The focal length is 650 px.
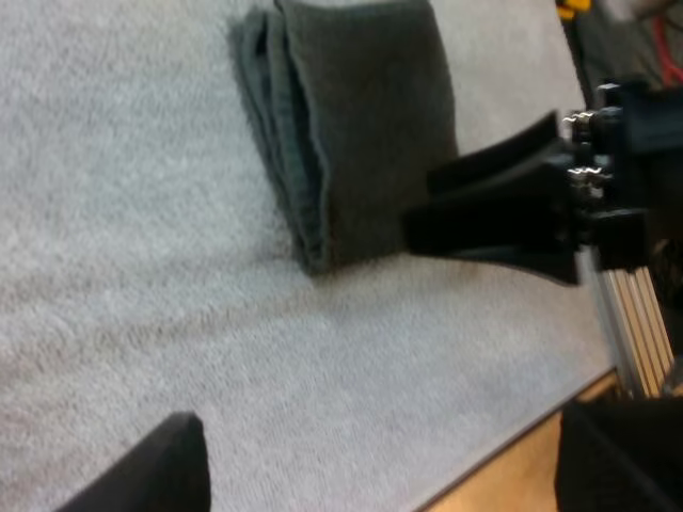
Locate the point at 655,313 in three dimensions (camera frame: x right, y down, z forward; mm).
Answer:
(272, 41, 593)

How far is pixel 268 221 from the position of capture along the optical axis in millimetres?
336

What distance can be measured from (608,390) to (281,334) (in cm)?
32.9

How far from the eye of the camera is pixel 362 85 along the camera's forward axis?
36.4 cm

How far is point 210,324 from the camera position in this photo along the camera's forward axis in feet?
0.993

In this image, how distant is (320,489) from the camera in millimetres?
327

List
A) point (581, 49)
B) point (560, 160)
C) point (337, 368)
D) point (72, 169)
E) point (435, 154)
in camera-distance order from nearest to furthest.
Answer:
point (560, 160)
point (72, 169)
point (337, 368)
point (435, 154)
point (581, 49)

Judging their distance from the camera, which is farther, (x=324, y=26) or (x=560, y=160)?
(x=324, y=26)

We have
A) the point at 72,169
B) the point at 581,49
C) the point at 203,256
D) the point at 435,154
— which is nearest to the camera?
the point at 72,169

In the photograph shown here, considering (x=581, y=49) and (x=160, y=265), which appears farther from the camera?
(x=581, y=49)

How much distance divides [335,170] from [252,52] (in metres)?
0.074

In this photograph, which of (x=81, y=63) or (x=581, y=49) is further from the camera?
(x=581, y=49)

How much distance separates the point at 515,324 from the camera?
1.541 feet

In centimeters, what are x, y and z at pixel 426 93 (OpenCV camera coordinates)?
(4.3, -10.7, 39.7)

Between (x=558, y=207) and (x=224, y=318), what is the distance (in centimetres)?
16.0

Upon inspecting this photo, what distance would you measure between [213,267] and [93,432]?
0.297ft

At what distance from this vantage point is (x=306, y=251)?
344mm

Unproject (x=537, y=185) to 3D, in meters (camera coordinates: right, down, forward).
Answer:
(0.067, -0.030, 0.239)

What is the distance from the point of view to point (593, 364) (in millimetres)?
533

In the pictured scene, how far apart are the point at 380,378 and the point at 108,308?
15.9 centimetres

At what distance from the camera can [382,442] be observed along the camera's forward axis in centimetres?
36.1

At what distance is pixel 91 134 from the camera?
28.2 centimetres

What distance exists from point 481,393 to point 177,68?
0.886 ft
